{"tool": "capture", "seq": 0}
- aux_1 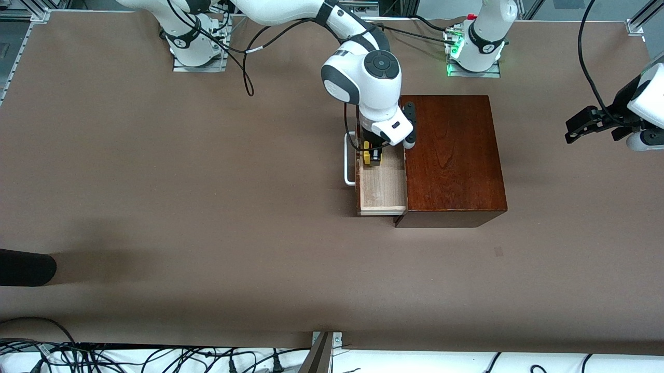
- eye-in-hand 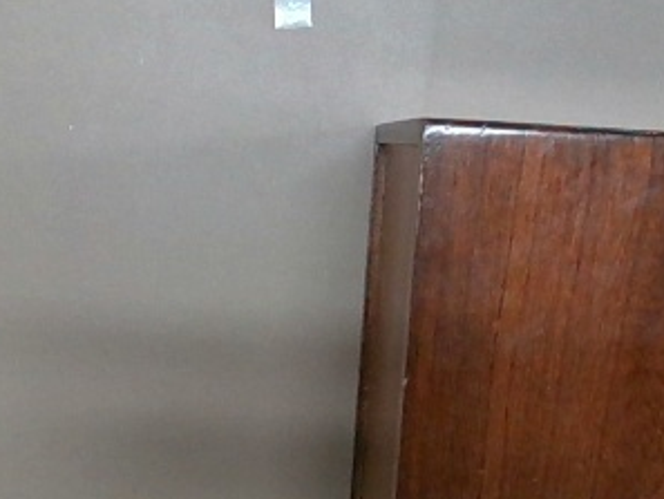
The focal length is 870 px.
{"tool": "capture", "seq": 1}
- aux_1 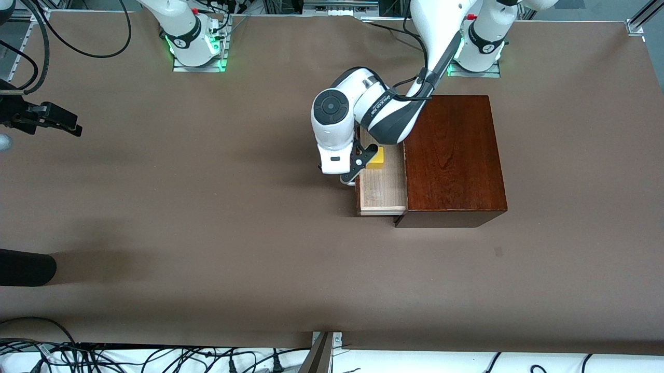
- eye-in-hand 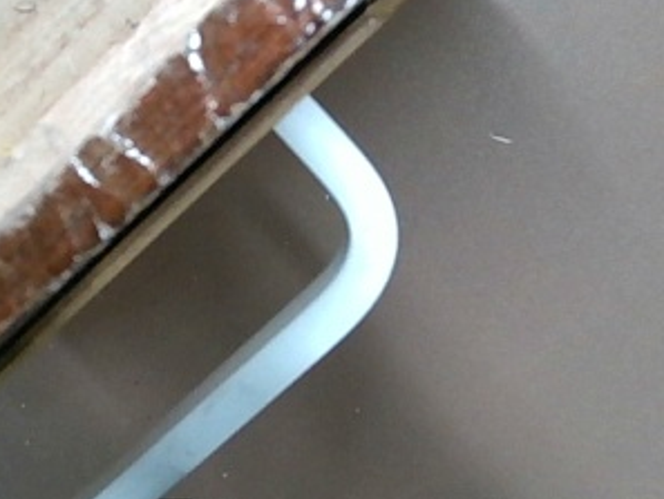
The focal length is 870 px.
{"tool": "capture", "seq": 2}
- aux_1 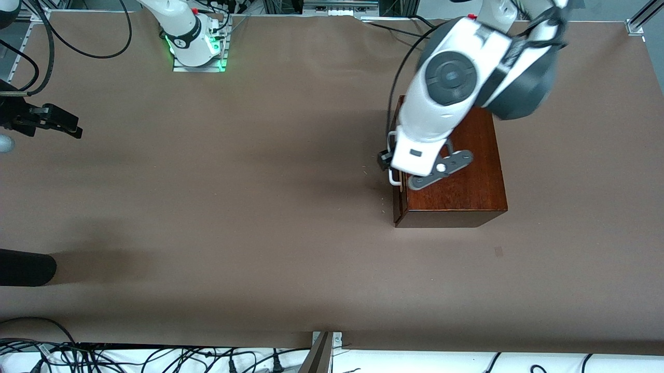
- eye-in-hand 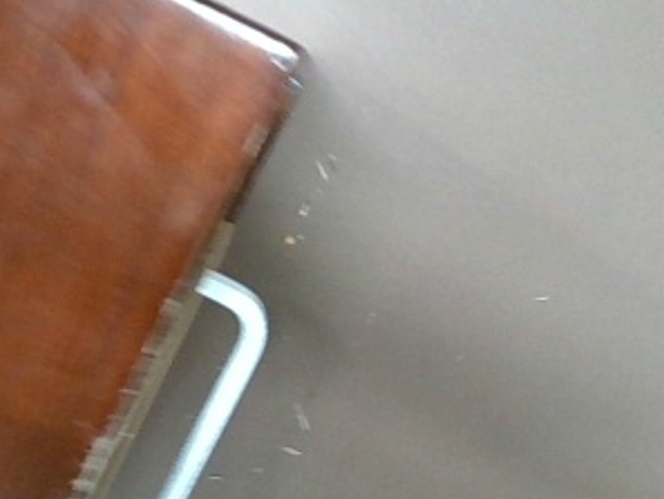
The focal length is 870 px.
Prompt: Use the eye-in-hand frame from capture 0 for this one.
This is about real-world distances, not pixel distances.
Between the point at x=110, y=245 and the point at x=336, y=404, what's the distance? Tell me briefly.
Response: Close to 18.6 cm.

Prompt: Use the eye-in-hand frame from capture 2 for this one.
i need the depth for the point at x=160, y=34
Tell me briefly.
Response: About 25.3 cm.

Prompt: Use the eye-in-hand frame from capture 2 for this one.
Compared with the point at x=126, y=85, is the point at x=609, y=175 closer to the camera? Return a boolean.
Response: false

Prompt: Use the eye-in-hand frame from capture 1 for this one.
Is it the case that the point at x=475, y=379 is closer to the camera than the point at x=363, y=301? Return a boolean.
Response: false

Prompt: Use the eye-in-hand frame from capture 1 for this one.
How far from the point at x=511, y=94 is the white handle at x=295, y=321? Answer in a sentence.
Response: They're about 16.2 cm apart.

